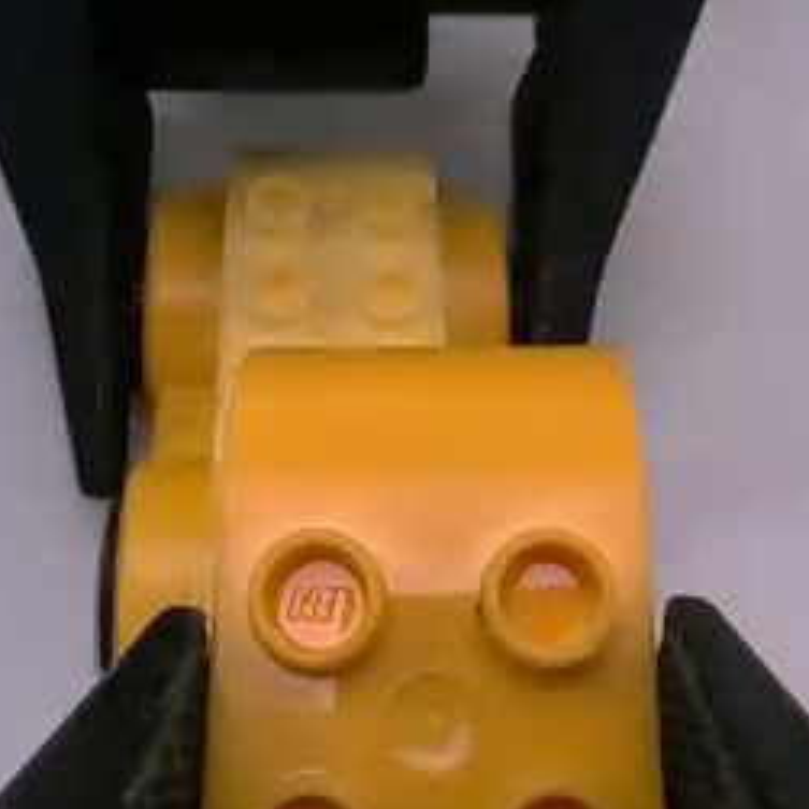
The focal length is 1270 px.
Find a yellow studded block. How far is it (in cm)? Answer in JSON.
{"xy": [433, 726], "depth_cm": 8.4}
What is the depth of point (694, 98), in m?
0.27
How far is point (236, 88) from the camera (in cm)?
22.2
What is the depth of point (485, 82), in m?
0.27
